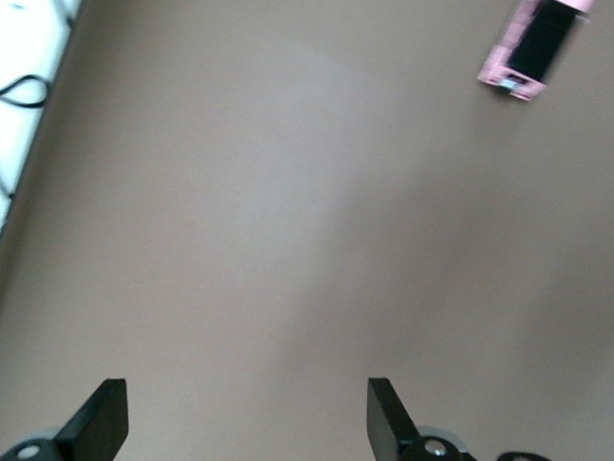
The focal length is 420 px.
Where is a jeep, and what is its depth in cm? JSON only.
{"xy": [537, 33], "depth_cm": 41.3}
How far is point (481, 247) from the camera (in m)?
0.446
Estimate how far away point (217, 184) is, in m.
0.478
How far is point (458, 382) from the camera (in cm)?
46.5
